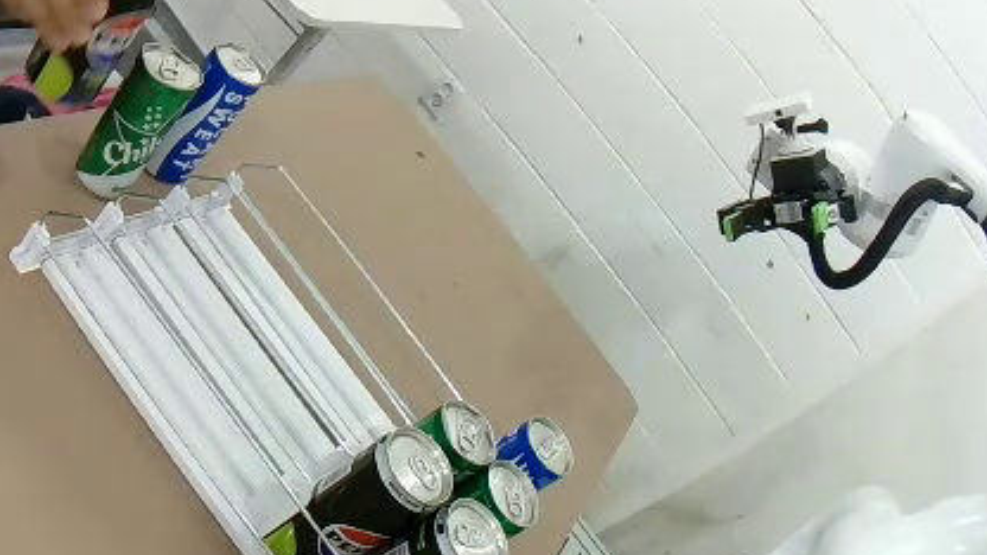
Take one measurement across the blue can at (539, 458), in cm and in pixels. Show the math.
Actual size ≈ 4.7 cm
Edge pixels: (519, 428), (554, 479)
Apparent size = sqrt((554 - 519)^2 + (479 - 428)^2) = 62 px
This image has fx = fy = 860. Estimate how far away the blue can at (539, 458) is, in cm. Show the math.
Depth = focal length * actual size / apparent size = 860 * 4.7 / 62 = 65.2 cm
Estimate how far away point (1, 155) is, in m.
0.624
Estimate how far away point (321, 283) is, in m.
0.808
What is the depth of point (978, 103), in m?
1.476
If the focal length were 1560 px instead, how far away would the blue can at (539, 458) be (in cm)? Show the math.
Depth = focal length * actual size / apparent size = 1560 * 4.7 / 62 = 118.3 cm
